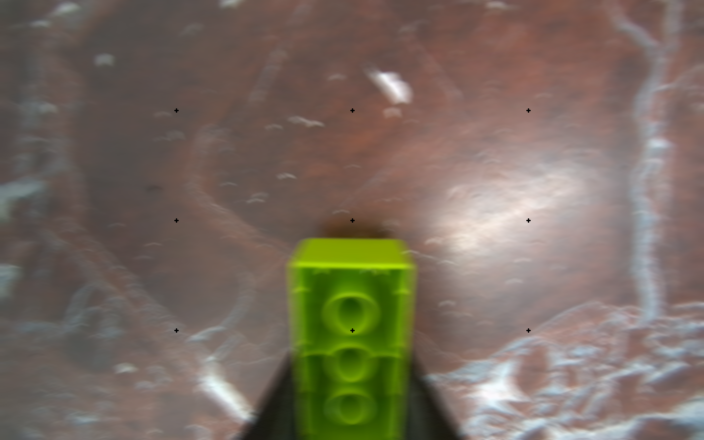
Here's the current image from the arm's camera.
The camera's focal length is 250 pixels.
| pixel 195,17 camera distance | 3.0 inches. |
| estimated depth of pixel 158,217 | 3.8 inches. |
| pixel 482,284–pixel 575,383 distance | 2.1 inches. |
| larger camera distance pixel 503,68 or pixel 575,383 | Pixel 575,383. |
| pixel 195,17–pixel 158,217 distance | 2.6 inches. |
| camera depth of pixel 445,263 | 3.4 inches. |
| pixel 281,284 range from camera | 3.8 inches. |
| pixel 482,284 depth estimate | 3.5 inches. |
